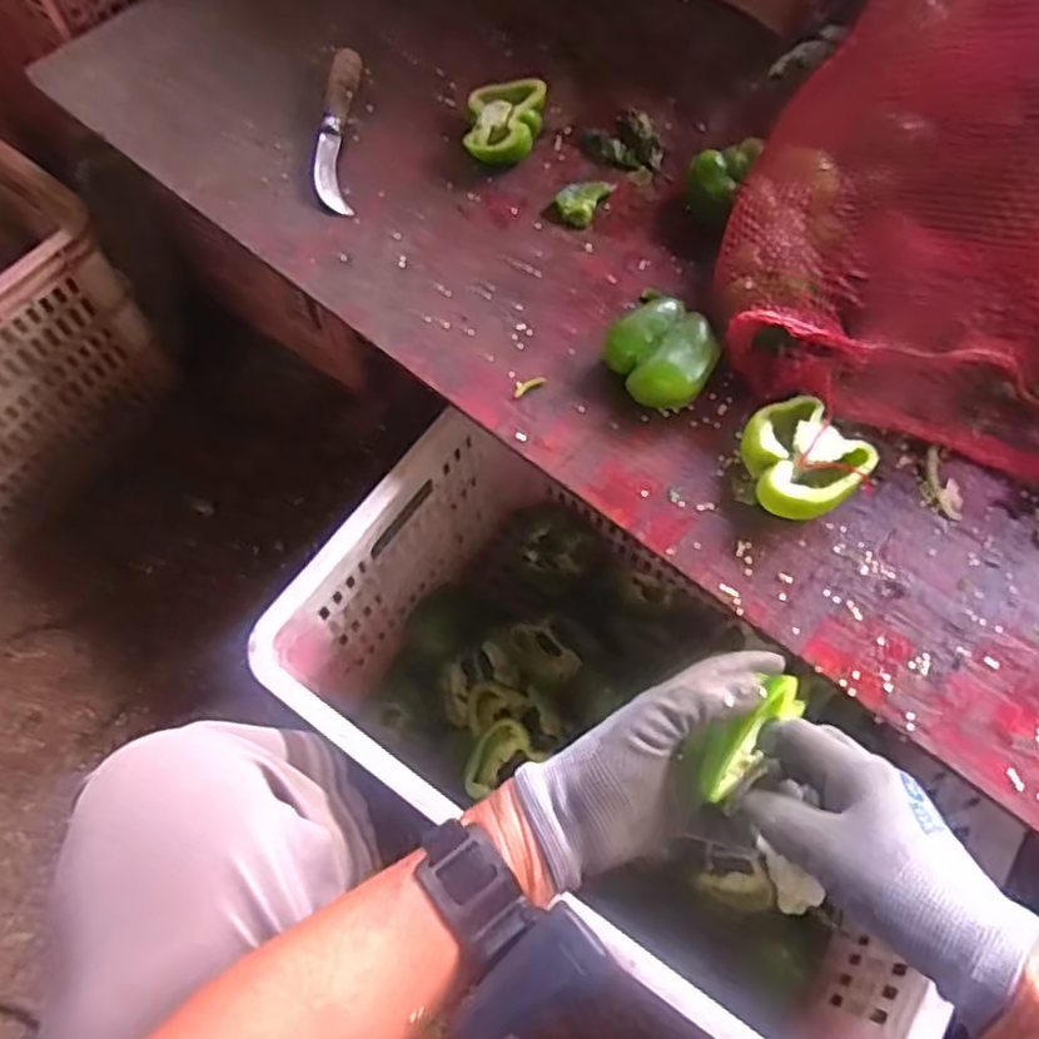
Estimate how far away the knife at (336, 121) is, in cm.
68.1
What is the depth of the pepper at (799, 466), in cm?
52.4
